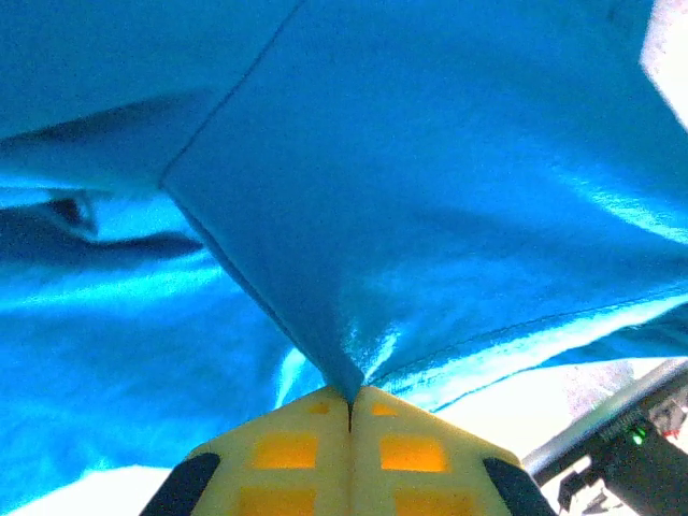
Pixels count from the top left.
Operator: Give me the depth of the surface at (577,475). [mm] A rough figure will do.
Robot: 323 millimetres
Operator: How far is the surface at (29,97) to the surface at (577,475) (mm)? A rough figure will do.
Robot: 399 millimetres
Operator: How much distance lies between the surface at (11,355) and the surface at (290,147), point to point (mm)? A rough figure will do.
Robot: 90 millimetres
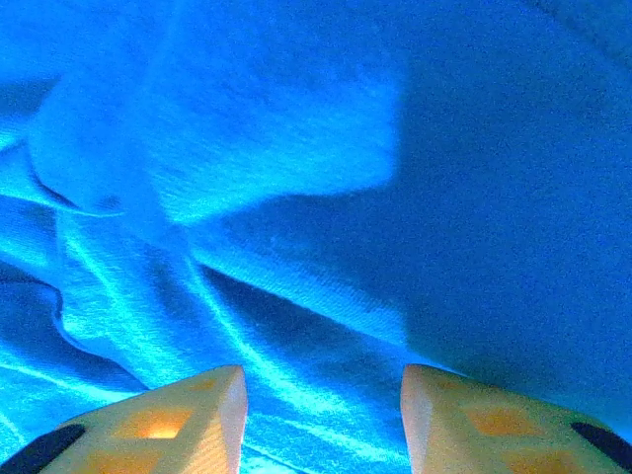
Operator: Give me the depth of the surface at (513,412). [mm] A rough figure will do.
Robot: 69 millimetres
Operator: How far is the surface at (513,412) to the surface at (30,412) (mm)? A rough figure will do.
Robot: 154 millimetres
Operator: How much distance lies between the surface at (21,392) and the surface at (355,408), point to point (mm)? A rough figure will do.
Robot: 115 millimetres
